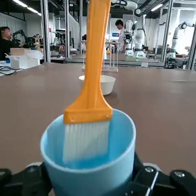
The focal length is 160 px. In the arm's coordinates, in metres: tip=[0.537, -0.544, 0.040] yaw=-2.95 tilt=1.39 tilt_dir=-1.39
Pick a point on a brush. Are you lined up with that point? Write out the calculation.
Brush: pixel (91, 81)
Going straight down, the gripper lands at: (95, 187)
Gap right in the image ≈ -0.003 m
Gap up in the image ≈ -0.025 m, ignoring height (the point only appears above the landing spot because of the viewpoint)
Image right, in the arm's axes = (cos(yaw), sin(yaw)) = (cos(-2.95), sin(-2.95)) = (-0.982, -0.190)
Image up, in the arm's axes = (-sin(yaw), cos(yaw)) = (0.190, -0.982)
Move = gap right · image right + gap up · image up = -0.003 · (-0.982, -0.190) + (-0.025) · (0.190, -0.982) = (-0.002, 0.025) m
New position = tip + move = (0.537, -0.544) + (-0.002, 0.025) = (0.535, -0.519) m
Length of the move = √((-0.002)² + 0.025²) = 0.025 m
Lined up (within 0.02 m)? 0.025 ≥ 0.02, so no
